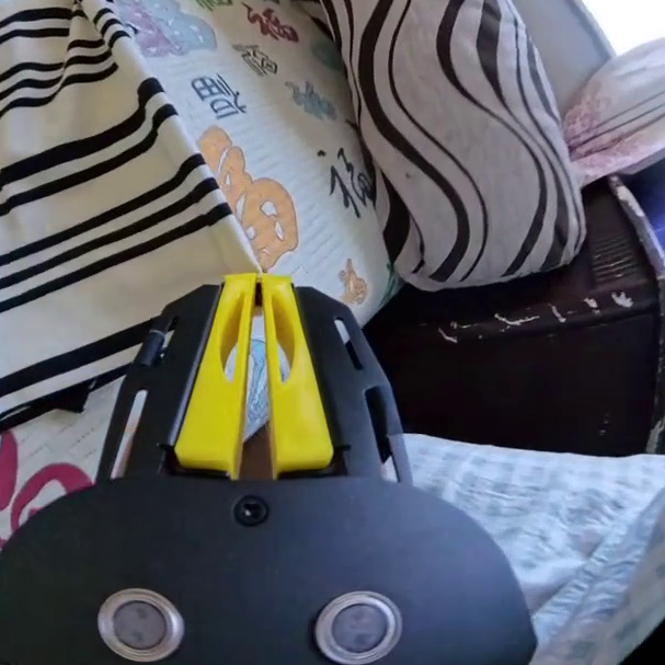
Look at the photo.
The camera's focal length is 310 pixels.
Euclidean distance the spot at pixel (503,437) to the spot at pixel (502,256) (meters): 0.27
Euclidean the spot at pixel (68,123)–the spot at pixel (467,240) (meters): 0.48
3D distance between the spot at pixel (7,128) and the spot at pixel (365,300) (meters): 0.48
